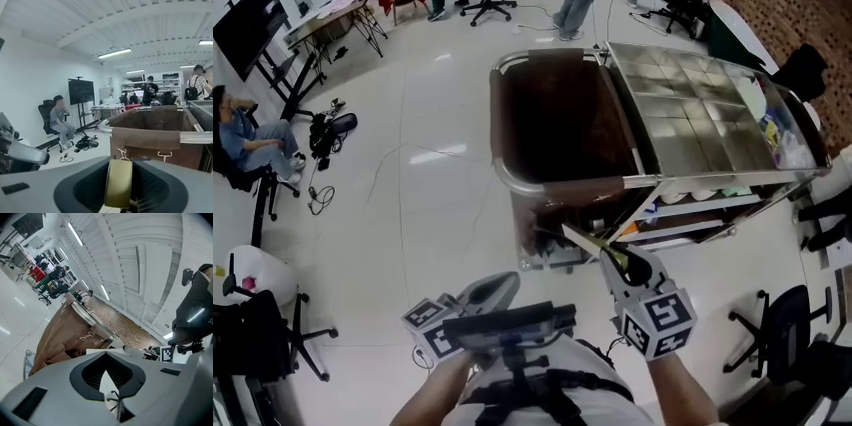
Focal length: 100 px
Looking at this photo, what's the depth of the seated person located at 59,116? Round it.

about 243 centimetres

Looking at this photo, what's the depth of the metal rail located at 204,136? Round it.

about 13 centimetres

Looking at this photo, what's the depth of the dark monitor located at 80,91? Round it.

about 344 centimetres

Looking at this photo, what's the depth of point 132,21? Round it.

about 203 centimetres

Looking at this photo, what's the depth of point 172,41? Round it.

about 261 centimetres

